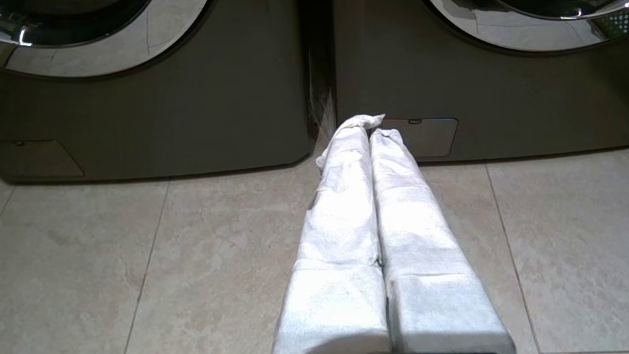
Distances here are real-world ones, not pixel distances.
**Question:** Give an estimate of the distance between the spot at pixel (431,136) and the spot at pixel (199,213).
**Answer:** The direct distance between the spot at pixel (431,136) and the spot at pixel (199,213) works out to 48.0 cm.

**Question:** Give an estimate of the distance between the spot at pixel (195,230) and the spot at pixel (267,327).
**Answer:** The direct distance between the spot at pixel (195,230) and the spot at pixel (267,327) works out to 24.5 cm.

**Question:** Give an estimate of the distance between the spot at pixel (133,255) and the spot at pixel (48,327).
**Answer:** The direct distance between the spot at pixel (133,255) and the spot at pixel (48,327) works out to 17.6 cm.

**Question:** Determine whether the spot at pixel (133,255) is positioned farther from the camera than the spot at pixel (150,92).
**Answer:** yes

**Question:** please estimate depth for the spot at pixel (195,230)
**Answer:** From the viewpoint of this photo, the spot at pixel (195,230) is 87.7 cm away.

